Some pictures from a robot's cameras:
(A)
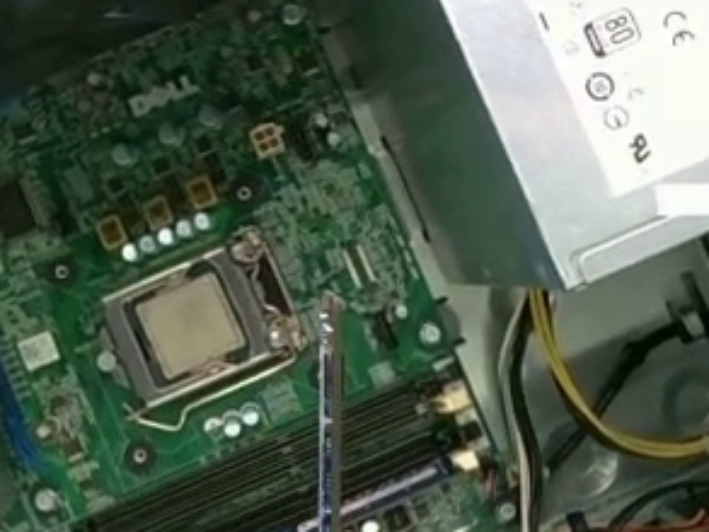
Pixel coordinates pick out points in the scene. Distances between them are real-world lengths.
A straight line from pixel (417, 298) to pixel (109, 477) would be 5 inches long.
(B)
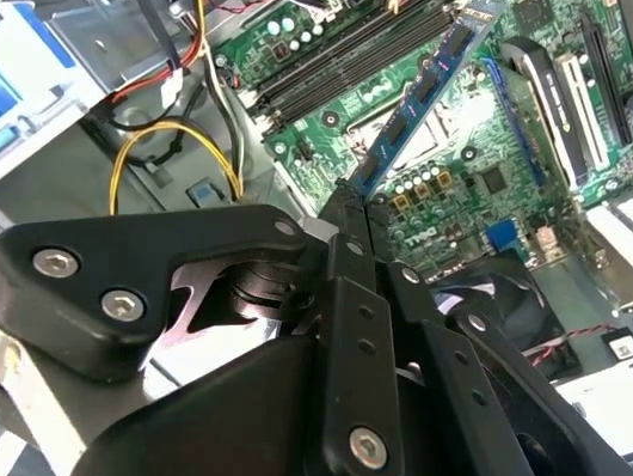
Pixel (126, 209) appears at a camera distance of 14 inches.
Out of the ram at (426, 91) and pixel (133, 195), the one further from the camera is pixel (133, 195).
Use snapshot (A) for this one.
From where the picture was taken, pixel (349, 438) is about 14 inches away.
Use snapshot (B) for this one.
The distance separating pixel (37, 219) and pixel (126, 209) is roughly 3 inches.
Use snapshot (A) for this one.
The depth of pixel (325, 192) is 14 inches.
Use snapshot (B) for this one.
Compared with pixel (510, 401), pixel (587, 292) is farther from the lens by 8 inches.
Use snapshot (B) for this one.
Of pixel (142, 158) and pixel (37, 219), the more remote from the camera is pixel (142, 158).
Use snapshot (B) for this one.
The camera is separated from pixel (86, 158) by 13 inches.
